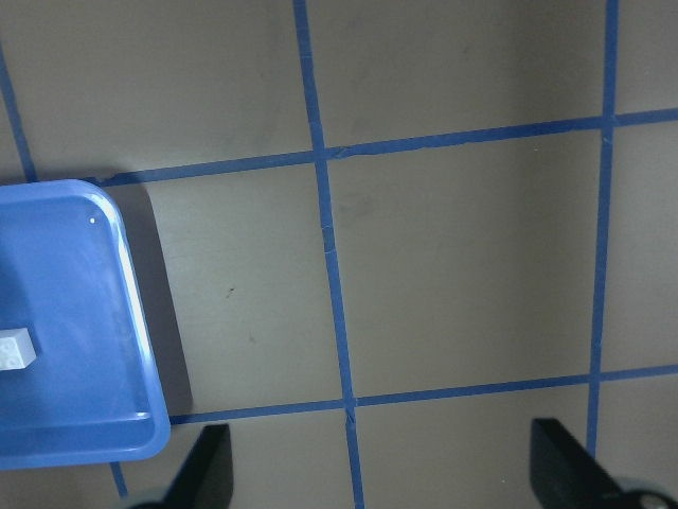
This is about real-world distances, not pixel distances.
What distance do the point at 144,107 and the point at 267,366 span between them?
0.830 feet

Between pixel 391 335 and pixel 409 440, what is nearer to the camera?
pixel 391 335

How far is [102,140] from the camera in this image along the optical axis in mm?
408

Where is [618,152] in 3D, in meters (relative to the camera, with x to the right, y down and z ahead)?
(0.232, -0.086, 0.411)

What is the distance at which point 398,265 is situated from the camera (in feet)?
1.45

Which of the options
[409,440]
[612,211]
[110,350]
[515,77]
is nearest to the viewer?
[515,77]

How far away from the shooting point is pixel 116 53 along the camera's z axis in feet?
1.27

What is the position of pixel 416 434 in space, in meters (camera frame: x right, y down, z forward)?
(0.076, 0.180, 0.494)

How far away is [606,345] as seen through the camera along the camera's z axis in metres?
0.47

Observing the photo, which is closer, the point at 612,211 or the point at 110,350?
the point at 612,211

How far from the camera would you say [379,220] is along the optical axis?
0.43 meters

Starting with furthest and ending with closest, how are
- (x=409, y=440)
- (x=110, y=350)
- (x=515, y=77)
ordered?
1. (x=409, y=440)
2. (x=110, y=350)
3. (x=515, y=77)

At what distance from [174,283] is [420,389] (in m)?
0.25

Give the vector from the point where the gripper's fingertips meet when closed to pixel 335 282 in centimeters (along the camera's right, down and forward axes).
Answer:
(-1.7, -3.2, 28.5)

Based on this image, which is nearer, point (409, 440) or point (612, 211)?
point (612, 211)

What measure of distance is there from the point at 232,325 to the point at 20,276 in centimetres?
19.4

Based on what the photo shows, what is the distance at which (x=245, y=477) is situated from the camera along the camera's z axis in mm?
509

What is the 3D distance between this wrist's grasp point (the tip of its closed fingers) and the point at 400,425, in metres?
0.35

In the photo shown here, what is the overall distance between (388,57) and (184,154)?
18.4 cm

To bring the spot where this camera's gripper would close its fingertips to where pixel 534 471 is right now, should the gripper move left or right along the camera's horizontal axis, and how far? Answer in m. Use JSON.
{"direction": "right", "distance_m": 0.044}

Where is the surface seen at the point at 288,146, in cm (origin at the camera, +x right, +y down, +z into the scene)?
(-4.4, -8.9, 41.0)

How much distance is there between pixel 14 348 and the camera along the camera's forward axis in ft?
1.45

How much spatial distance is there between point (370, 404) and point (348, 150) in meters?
0.25

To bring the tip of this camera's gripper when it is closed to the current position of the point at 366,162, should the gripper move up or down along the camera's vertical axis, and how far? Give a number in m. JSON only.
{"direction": "up", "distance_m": 0.135}

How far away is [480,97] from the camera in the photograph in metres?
0.40

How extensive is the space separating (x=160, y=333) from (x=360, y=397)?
0.20 meters

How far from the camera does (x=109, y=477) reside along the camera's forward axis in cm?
51.1
